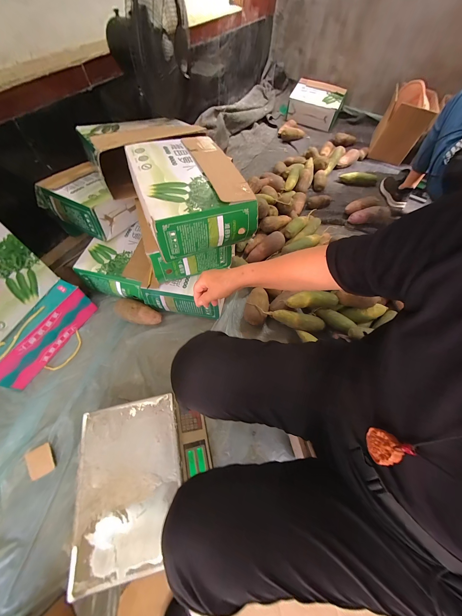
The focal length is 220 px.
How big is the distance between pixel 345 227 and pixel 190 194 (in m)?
0.912

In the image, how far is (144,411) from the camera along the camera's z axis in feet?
1.889

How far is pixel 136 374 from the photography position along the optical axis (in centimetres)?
72.7

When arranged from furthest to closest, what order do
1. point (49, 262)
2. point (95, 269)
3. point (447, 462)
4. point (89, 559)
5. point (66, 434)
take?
point (49, 262)
point (95, 269)
point (66, 434)
point (89, 559)
point (447, 462)

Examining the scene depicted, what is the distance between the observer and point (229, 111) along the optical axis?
4.767ft

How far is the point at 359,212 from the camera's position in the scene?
1.095m

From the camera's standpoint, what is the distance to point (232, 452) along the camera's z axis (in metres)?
0.630

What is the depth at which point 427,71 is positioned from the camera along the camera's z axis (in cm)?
149.0

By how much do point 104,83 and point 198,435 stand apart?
123.6 cm

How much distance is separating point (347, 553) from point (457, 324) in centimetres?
28.9

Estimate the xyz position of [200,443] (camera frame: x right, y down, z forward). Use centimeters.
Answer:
(-8.4, 37.6, 61.0)

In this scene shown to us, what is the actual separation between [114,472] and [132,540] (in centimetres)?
13.3

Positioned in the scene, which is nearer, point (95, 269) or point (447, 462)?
point (447, 462)

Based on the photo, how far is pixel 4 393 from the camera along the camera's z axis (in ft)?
2.260

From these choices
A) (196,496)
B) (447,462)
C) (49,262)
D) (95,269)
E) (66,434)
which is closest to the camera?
(447,462)

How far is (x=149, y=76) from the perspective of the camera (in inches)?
27.25

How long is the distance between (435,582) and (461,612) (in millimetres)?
35

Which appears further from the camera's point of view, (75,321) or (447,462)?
(75,321)

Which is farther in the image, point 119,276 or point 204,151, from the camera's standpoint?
point 119,276

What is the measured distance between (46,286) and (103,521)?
2.140 ft

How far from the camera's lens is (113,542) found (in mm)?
460

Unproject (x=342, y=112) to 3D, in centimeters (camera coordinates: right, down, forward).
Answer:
(91.0, -159.0, 178.5)

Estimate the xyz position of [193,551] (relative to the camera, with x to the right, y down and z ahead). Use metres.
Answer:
(-0.040, 0.261, 0.236)
